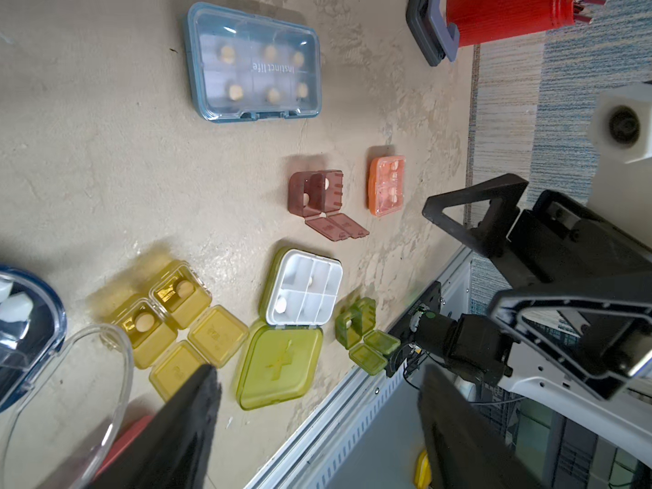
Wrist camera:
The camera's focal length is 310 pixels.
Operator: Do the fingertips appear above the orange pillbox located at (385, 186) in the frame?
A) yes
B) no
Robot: B
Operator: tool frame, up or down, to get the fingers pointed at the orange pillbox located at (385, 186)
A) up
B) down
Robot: B
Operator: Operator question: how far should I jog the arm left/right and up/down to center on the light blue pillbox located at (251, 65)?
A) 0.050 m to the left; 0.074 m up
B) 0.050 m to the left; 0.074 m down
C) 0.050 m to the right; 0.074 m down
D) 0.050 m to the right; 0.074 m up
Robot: A
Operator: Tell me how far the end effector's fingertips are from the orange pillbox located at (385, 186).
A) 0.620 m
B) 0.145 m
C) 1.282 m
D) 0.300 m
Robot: D
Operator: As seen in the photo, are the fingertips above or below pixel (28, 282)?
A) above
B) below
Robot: B
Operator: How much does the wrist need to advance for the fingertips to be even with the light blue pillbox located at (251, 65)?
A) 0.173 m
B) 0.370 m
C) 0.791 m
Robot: A
